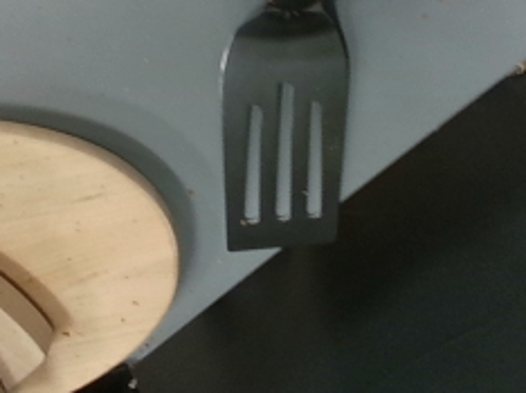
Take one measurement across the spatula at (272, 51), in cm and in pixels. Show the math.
Actual size ~ 3.9 cm
Edge pixels: (228, 50), (347, 54)
Size in pixels = sqrt((347 - 228)**2 + (54 - 50)**2) = 119 px
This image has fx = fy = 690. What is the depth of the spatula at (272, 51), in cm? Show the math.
Distance from the camera = focal length * actual size / size in pixels = 690 * 3.9 / 119 = 22.6 cm
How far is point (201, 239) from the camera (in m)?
0.253
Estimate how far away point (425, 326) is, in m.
0.385
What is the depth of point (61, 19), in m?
0.211
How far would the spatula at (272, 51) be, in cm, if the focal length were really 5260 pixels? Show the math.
Distance from the camera = focal length * actual size / size in pixels = 5260 * 3.9 / 119 = 172.4 cm
